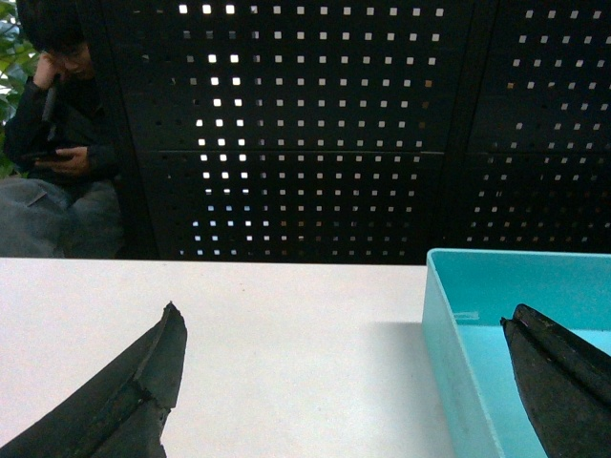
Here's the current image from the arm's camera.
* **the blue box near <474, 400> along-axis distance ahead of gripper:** 92 mm
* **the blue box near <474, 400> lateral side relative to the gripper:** Right
